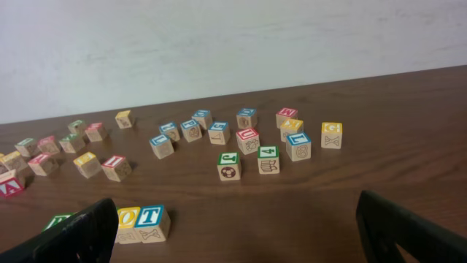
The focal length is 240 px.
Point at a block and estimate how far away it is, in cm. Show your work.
Location: (331, 128)
Endpoints: (331, 148), (332, 123)
Size in pixels = sqrt((332 - 331)^2 + (148 - 123)^2) = 25 px
Real size: about 4.0 cm
Depth = focal length * real size / size in pixels = 240 * 4.0 / 25 = 38.4 cm
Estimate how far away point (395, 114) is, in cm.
43.0
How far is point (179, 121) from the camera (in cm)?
53.9
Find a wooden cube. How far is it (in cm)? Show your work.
Location: (299, 142)
Endpoints: (298, 133), (298, 160)
Size in pixels = 160 - 133 = 27 px
Real size: about 4.1 cm
Depth = focal length * real size / size in pixels = 240 * 4.1 / 27 = 36.4 cm
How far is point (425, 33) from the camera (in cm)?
52.8
